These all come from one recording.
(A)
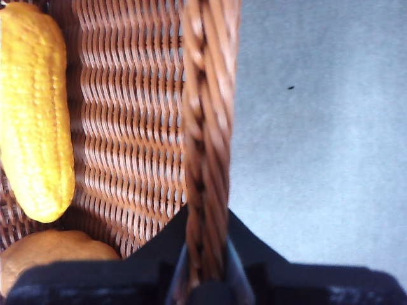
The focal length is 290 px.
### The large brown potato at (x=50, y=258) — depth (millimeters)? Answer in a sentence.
The large brown potato at (x=50, y=258) appears at a camera distance of 196 millimetres.

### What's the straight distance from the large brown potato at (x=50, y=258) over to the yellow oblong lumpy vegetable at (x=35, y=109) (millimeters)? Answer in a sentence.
As the crow flies, the large brown potato at (x=50, y=258) to the yellow oblong lumpy vegetable at (x=35, y=109) is 101 millimetres.

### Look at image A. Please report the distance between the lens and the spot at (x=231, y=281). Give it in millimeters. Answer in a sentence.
The spot at (x=231, y=281) appears at a camera distance of 82 millimetres.

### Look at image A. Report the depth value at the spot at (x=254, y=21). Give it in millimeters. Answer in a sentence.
The depth of the spot at (x=254, y=21) is 254 millimetres.

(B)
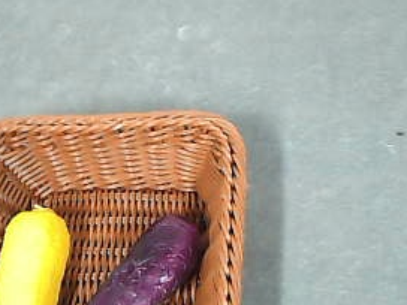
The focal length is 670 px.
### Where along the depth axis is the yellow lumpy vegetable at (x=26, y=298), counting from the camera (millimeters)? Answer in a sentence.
In this image, the depth of the yellow lumpy vegetable at (x=26, y=298) is roughly 412 millimetres.

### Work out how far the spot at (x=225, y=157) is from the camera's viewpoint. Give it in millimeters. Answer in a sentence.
The estimated depth of the spot at (x=225, y=157) from the camera is 439 millimetres.

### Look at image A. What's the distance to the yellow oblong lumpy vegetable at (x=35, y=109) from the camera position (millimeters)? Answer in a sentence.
Along the camera's viewing axis, the yellow oblong lumpy vegetable at (x=35, y=109) is 186 millimetres out.

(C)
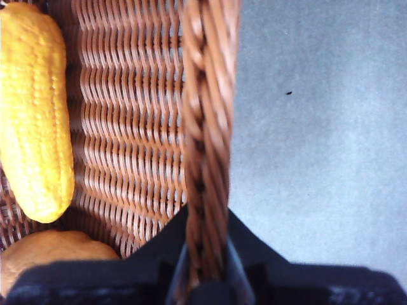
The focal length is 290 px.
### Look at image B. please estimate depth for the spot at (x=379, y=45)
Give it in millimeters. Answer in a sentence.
The distance between the camera and the spot at (x=379, y=45) comes out to 539 millimetres.

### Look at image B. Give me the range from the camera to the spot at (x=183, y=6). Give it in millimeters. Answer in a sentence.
The spot at (x=183, y=6) appears at a camera distance of 580 millimetres.

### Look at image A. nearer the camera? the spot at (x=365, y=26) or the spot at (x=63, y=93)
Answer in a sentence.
Weighing the spot at (x=365, y=26) against the spot at (x=63, y=93) for camera distance, the nearer is the spot at (x=63, y=93).

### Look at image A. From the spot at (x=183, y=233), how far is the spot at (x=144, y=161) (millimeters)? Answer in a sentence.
The real-world distance between the spot at (x=183, y=233) and the spot at (x=144, y=161) is approximately 96 millimetres.

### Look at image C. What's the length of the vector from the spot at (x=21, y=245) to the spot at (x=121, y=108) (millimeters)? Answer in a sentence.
The spot at (x=21, y=245) and the spot at (x=121, y=108) are 126 millimetres apart.

